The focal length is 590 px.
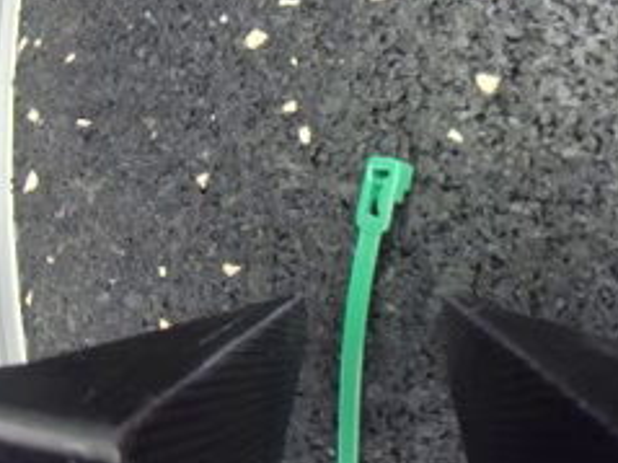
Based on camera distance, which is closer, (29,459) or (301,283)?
(29,459)

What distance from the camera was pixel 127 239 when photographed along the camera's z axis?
0.155m

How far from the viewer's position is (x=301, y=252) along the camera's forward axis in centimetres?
13.1

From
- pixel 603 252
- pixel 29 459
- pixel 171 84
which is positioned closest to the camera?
pixel 29 459

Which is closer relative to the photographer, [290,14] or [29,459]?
[29,459]

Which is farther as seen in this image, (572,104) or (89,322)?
(89,322)

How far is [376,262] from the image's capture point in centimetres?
12.2

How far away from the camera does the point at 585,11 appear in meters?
0.100

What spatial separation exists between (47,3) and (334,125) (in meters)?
0.117

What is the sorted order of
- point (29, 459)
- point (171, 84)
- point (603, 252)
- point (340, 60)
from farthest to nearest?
point (171, 84) > point (340, 60) > point (603, 252) > point (29, 459)

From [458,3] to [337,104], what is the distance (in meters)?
0.034

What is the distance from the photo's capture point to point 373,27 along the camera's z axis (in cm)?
12.1

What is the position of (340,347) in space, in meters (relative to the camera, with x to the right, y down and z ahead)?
(0.006, 0.026, 0.128)

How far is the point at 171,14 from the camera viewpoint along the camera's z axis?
0.147m

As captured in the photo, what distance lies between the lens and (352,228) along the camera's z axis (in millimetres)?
125

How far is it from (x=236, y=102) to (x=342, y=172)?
0.108ft

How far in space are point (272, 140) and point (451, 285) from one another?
0.052 meters

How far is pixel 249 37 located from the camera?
13.6cm

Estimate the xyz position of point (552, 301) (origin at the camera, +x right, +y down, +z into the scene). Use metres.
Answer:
(0.046, 0.014, 0.106)

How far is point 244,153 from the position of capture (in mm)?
137

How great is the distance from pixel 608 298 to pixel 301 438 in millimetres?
75

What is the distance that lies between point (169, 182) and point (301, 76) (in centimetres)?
4.5

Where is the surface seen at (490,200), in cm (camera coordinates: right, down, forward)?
(3.5, -0.6, 11.1)
